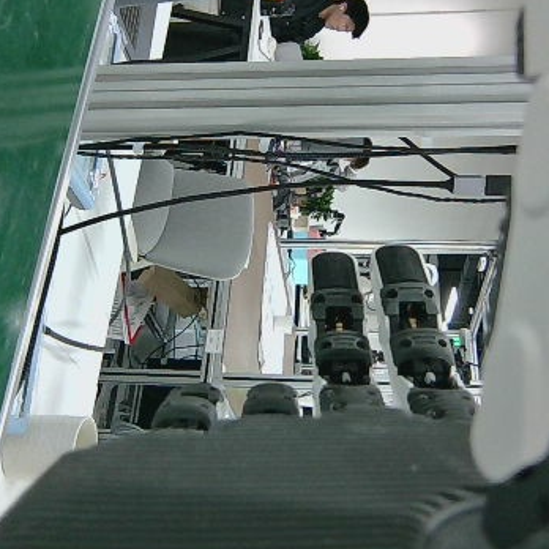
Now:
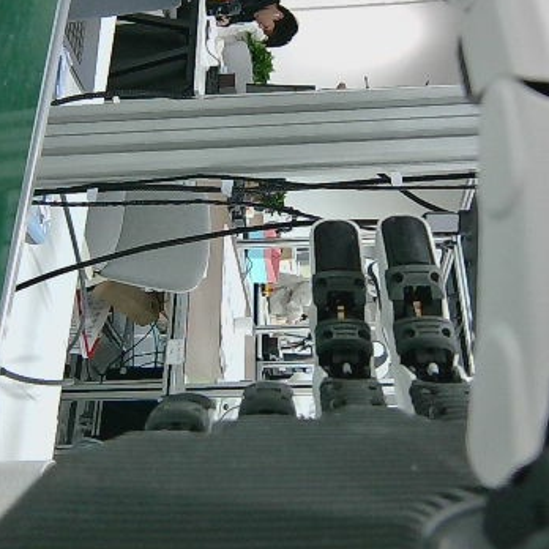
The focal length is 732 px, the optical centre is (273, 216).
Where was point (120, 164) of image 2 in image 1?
[165, 119]
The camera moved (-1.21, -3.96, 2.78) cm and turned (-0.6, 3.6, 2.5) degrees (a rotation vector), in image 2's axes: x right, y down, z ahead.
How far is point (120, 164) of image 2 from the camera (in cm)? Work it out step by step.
Match in image 1: (165, 119)
Lens distortion: small
Corrected for the turn = (165, 119) rotated by (0.6, -3.6, -2.5) degrees = (113, 116)
Disparity in y = 116 - 164 = -48 px
Pixels from centre = 116 - 216 = -100 px
Depth = (focal length * move down - pixels from centre * move ahead) / disparity = (732 * (-3.96) - (-100) * 2.78) / (-48) = (-2898.72 - (-278)) / (-48) = -2620.72 / (-48) = 54.6 cm
